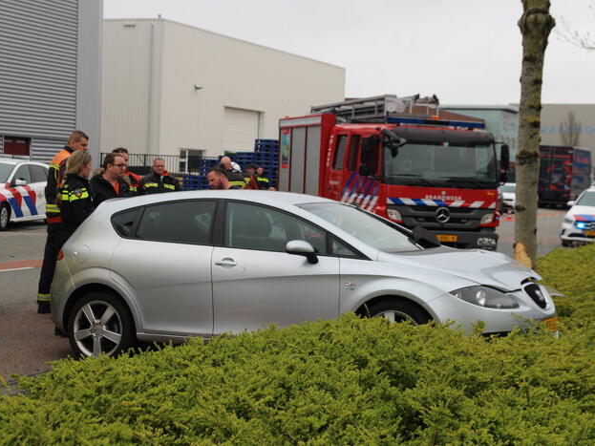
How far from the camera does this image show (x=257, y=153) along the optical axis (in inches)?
864

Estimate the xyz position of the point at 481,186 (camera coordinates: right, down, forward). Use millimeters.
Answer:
(3151, -621, 13899)

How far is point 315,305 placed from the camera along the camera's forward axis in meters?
6.11

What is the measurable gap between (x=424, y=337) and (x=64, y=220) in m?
5.28

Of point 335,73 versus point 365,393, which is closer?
point 365,393

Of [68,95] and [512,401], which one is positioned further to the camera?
[68,95]

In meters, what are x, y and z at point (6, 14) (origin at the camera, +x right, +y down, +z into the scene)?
(-9.76, -6.98, 27.48)

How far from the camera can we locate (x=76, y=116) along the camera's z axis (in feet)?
98.7

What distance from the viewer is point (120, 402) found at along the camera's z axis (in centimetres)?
309

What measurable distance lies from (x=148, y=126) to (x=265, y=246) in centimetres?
3734

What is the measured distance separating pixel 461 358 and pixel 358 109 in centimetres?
1280

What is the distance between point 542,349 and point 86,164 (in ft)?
18.4

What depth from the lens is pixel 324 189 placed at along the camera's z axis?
15.4 m

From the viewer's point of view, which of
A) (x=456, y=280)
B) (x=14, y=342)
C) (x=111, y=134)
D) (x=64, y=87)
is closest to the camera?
(x=456, y=280)

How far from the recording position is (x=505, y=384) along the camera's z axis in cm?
364

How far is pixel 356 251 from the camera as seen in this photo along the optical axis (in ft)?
20.4

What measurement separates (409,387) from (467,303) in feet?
7.48

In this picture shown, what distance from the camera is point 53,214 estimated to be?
8.62 meters

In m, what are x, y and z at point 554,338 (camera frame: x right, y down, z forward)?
(1.45, 0.65, 4.58)

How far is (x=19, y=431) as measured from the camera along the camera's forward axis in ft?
9.05

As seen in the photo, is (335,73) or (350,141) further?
(335,73)

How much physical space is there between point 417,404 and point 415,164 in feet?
35.2

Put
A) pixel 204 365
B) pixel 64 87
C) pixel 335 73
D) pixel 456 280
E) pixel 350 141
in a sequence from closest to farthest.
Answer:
pixel 204 365
pixel 456 280
pixel 350 141
pixel 64 87
pixel 335 73
